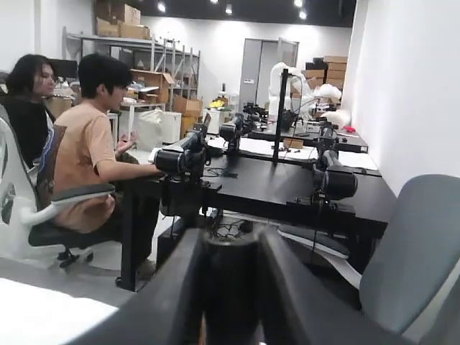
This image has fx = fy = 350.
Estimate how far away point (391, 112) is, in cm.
201.1
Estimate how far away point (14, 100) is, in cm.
205.7
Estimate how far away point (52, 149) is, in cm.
157.1
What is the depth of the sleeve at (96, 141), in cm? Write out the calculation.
Actual size: about 10.4 cm
Opposite edges: (87, 143), (112, 138)
Size in pixels = sqrt((112 - 87)^2 + (143 - 138)^2) = 25 px
Distance from the camera = focal length * actual size / size in pixels = 350 * 10.4 / 25 = 145.6 cm
